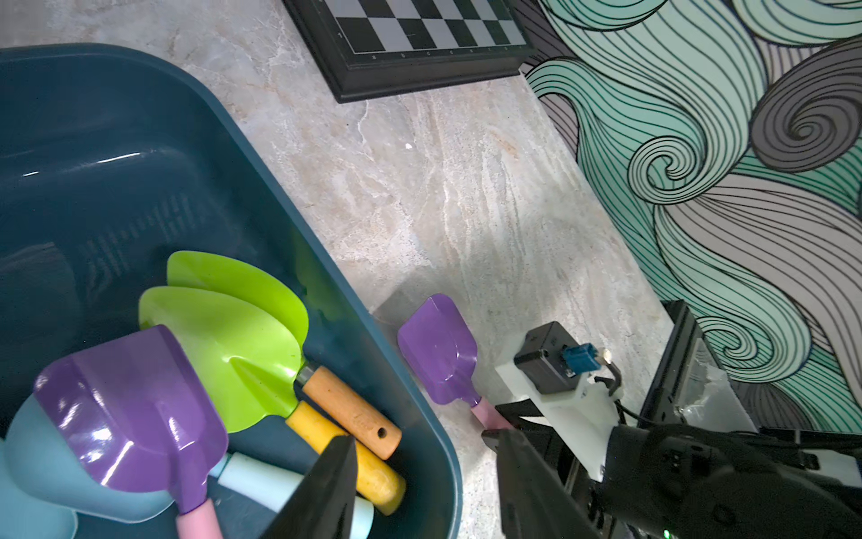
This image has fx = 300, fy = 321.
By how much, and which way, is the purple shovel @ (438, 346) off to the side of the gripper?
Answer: 1.1 centimetres right
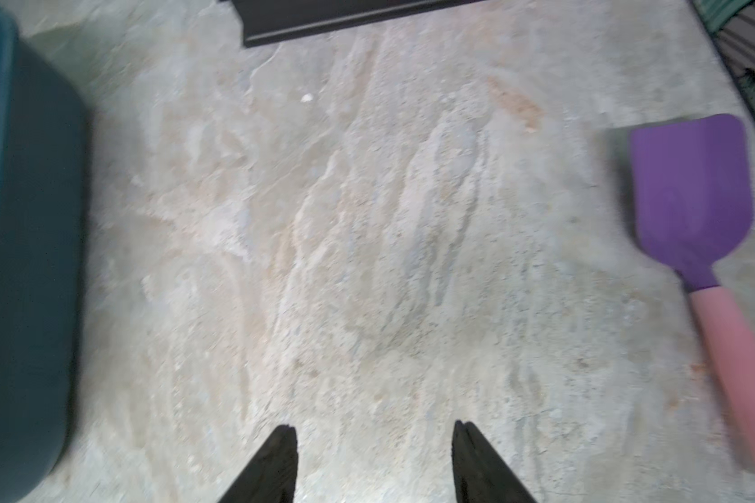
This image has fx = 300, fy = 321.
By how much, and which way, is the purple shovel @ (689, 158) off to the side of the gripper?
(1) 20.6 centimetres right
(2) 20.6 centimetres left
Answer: (1) 20.6 centimetres right
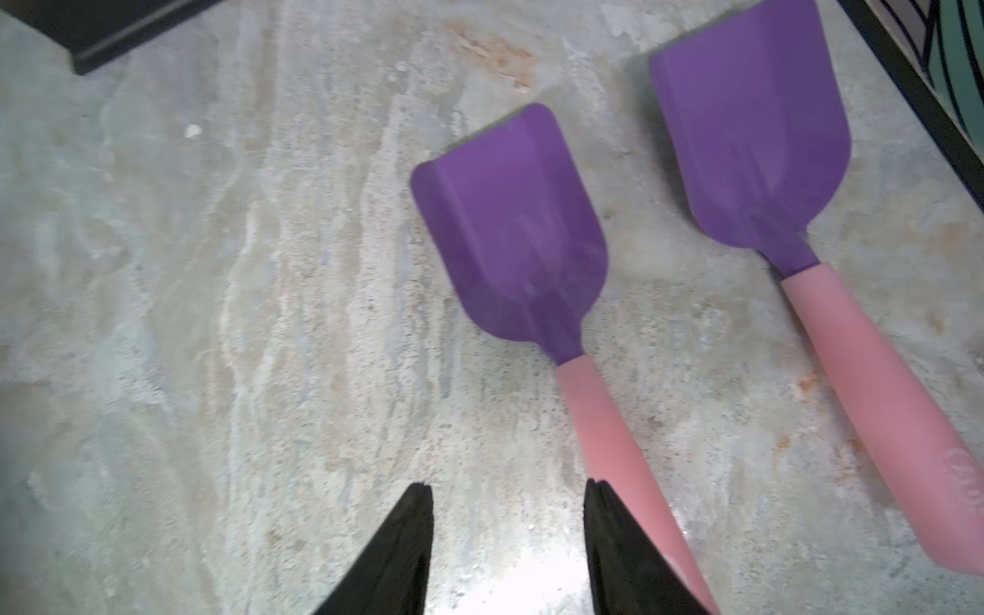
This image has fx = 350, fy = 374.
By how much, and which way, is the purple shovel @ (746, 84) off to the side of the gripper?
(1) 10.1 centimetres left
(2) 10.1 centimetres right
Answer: (2) 10.1 centimetres right
